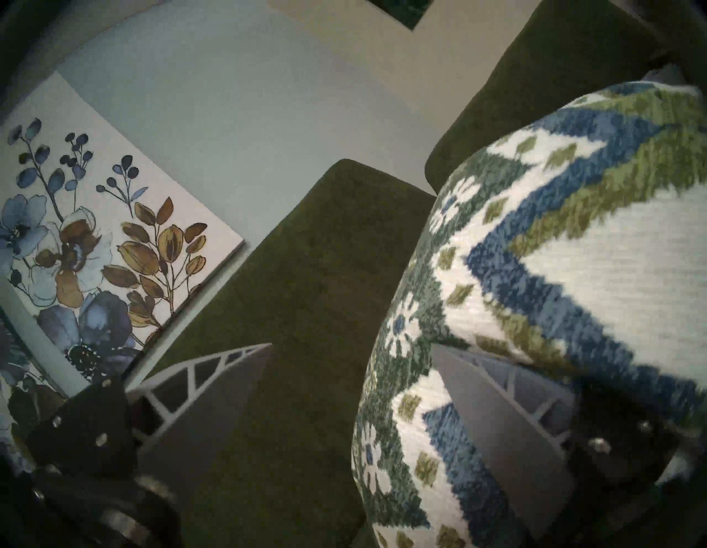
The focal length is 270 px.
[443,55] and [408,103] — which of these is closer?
[443,55]

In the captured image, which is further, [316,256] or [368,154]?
[368,154]

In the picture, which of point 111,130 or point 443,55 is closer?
point 111,130

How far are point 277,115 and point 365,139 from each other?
0.41 metres

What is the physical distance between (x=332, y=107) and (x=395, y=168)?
41.6 cm

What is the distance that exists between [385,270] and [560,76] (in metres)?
0.41

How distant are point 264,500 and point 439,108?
167.6 centimetres

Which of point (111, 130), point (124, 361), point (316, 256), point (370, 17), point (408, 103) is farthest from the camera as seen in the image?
point (408, 103)

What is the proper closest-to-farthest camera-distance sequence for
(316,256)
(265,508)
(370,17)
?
(265,508), (316,256), (370,17)

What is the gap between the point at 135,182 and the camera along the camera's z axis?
76.0 centimetres

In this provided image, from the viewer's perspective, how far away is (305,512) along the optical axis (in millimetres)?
330

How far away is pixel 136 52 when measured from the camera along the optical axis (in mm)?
867

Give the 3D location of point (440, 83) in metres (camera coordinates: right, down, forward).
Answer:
(0.442, -0.965, 1.234)

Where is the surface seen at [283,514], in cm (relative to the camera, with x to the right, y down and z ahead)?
(-9.7, 33.6, 32.5)

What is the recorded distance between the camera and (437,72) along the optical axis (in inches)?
47.18

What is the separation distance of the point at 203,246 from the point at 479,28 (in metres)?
1.42

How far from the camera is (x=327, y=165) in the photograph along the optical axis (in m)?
1.09

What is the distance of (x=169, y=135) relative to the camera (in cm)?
86.0

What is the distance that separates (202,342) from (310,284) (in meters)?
0.22

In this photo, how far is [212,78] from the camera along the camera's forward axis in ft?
3.23

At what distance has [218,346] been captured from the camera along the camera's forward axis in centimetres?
44.1

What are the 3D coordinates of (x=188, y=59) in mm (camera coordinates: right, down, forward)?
(-716, -940, 960)

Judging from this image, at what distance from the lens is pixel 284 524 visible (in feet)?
1.04
